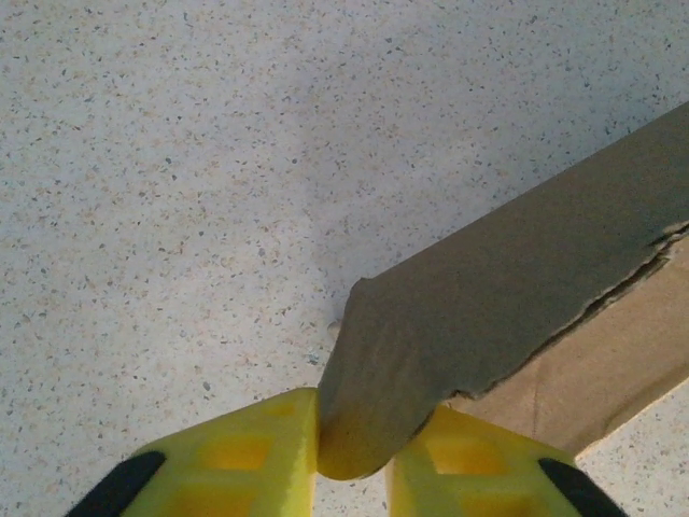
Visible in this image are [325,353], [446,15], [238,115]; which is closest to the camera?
[325,353]

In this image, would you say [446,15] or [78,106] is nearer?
[78,106]

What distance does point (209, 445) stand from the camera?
6.9cm

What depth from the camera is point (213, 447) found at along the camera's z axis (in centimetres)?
7.0

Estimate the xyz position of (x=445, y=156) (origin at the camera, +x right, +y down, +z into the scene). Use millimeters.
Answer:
(67, -67, 279)

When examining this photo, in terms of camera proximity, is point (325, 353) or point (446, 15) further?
point (446, 15)

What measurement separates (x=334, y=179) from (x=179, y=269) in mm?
112

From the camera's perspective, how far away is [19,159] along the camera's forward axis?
258 millimetres

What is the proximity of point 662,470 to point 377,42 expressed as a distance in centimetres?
33.1

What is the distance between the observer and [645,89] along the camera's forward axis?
0.298 m

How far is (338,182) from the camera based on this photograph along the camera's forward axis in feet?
0.887

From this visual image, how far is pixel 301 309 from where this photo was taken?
0.841 feet

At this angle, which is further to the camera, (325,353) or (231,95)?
(231,95)

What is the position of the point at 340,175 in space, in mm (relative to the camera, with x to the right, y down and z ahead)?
(-2, -54, 271)

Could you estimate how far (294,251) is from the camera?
0.858ft

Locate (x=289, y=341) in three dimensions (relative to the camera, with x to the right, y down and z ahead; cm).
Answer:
(-3.3, 5.1, 25.3)

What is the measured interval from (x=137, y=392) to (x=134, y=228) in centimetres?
9.8

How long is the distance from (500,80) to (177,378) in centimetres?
28.8

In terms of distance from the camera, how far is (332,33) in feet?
0.941

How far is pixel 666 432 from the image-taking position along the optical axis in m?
0.260

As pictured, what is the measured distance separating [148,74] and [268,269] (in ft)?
0.500

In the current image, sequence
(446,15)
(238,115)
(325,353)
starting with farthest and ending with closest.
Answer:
(446,15) → (238,115) → (325,353)

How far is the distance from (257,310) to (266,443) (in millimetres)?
187
